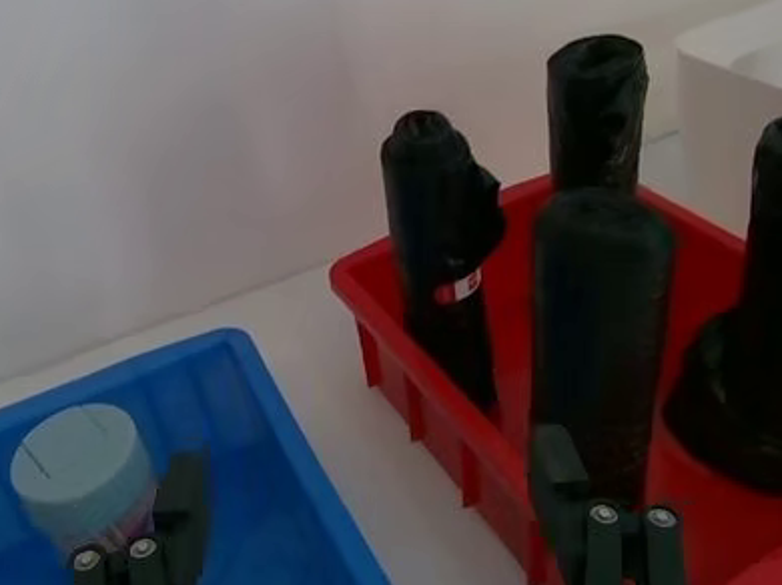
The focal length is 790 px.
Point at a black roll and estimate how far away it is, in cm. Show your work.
Location: (604, 247)
Edge pixels: (533, 344), (661, 349)
Apparent size = √((661 - 533)² + (349 - 344)²) = 128 px
True size ≈ 4.1 cm
Depth = focal length · true size / apparent size = 790 · 4.1 / 128 = 25.3 cm
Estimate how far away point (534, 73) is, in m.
0.536
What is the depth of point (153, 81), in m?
0.428
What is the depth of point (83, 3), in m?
0.396
